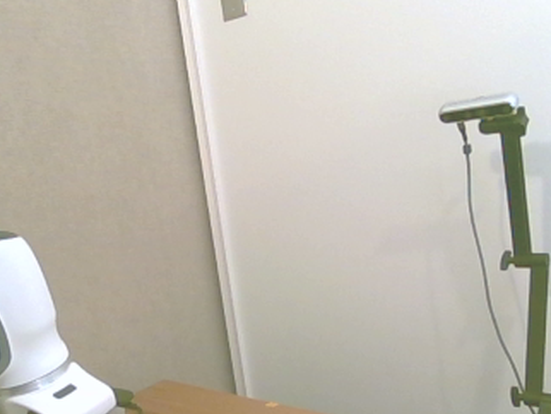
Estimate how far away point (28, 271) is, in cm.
59.2
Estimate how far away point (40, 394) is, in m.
0.605
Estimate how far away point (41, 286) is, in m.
0.605
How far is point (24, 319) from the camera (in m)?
0.588
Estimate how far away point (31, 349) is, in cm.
60.0
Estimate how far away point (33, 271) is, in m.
0.597
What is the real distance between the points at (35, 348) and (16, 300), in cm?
4.8
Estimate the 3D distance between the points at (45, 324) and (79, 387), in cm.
6.5
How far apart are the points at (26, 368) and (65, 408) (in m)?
0.051
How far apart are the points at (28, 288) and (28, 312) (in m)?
0.021
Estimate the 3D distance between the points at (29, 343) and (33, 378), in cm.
3.3
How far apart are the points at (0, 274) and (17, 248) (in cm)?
2.9
